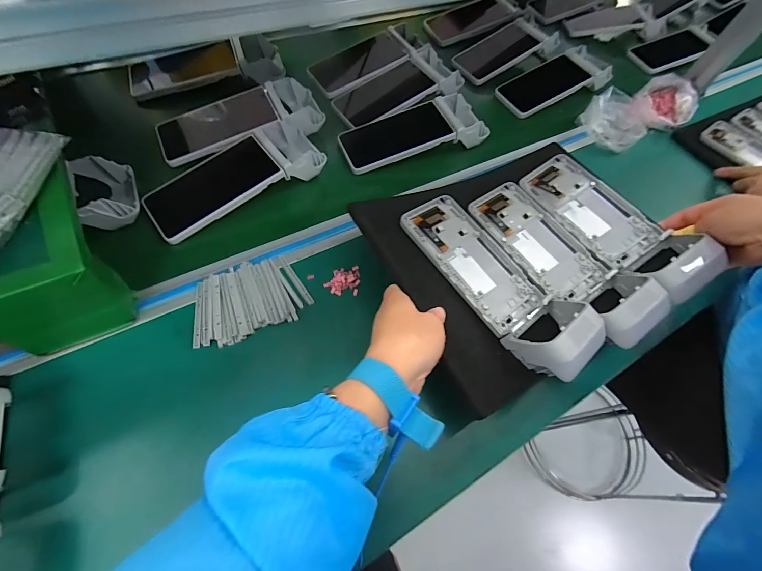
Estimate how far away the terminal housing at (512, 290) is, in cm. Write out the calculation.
Endpoints: (404, 213), (588, 363)
Real span ≈ 24.5 cm
Apparent span = √((588 − 404)² + (363 − 213)²) = 237 px
Focal length ≈ 350 px
Distance from the camera = focal length × real span ÷ apparent span = 350 × 24.5 ÷ 237 = 36.2 cm
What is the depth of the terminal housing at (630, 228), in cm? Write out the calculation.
Endpoints: (529, 173), (711, 281)
Real span ≈ 25.2 cm
Apparent span = √((711 − 529)² + (281 − 173)²) = 212 px
Distance from the camera = focal length × real span ÷ apparent span = 350 × 25.2 ÷ 212 = 41.6 cm
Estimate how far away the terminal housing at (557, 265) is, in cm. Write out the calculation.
Endpoints: (475, 201), (655, 327)
Real span ≈ 24.3 cm
Apparent span = √((655 − 475)² + (327 − 201)²) = 220 px
Distance from the camera = focal length × real span ÷ apparent span = 350 × 24.3 ÷ 220 = 38.7 cm
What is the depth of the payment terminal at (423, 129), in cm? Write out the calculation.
Endpoints: (343, 155), (482, 121)
Real span ≈ 21.7 cm
Apparent span = √((482 − 343)² + (155 − 121)²) = 143 px
Distance from the camera = focal length × real span ÷ apparent span = 350 × 21.7 ÷ 143 = 53.1 cm
